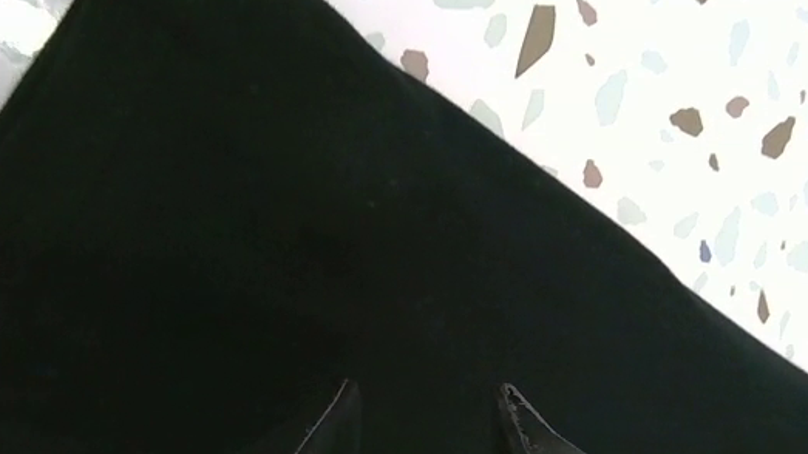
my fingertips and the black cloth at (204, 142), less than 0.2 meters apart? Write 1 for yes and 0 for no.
1
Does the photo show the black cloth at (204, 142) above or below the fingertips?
above
